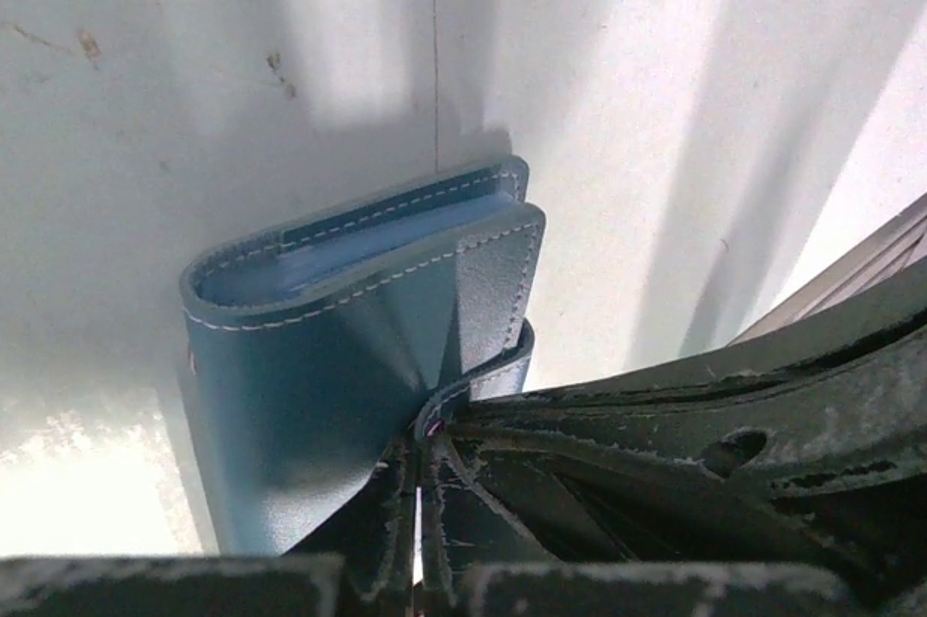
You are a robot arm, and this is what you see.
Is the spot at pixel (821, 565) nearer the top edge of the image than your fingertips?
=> no
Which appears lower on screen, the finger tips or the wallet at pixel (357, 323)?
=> the finger tips
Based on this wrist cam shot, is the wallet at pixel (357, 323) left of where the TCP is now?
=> yes
